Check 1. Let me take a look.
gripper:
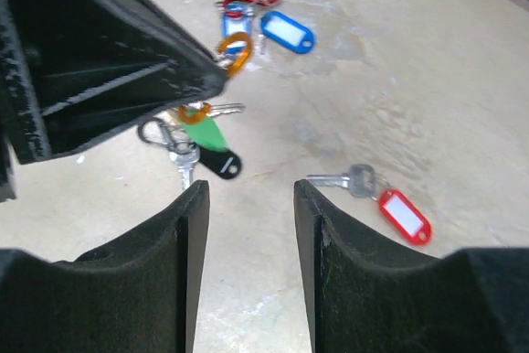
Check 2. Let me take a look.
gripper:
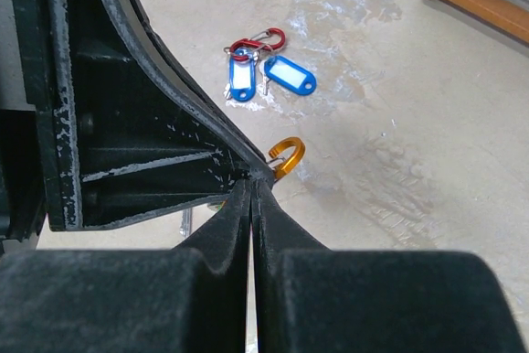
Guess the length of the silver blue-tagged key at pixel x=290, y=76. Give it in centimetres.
Roughly 5.1 centimetres.
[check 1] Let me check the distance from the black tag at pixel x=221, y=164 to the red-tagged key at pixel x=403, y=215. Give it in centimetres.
Estimated: 14.3 centimetres.
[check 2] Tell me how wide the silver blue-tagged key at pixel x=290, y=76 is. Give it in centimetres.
That'd be about 2.4 centimetres.
